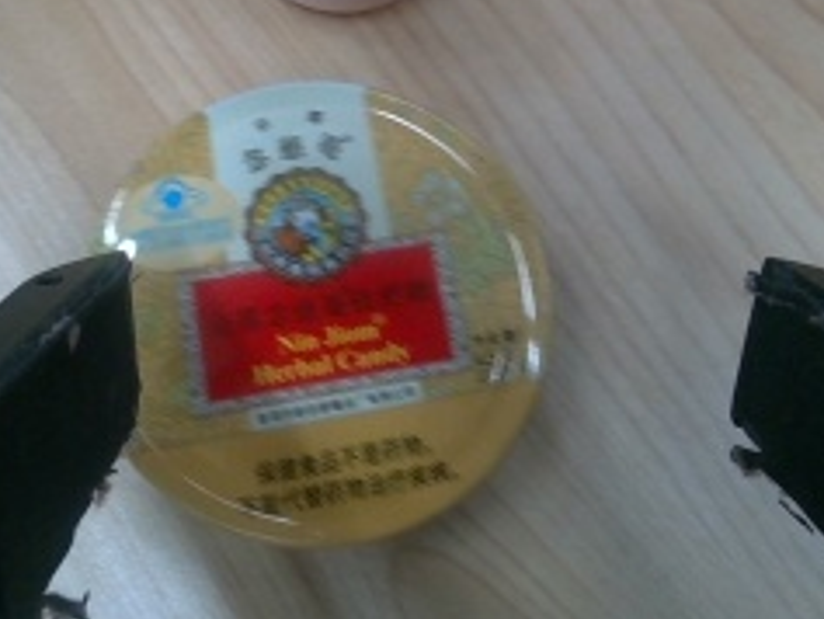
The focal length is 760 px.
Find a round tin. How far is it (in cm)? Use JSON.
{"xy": [321, 227], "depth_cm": 11.6}
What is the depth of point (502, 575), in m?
0.127
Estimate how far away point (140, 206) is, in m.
0.116
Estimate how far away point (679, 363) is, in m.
0.136
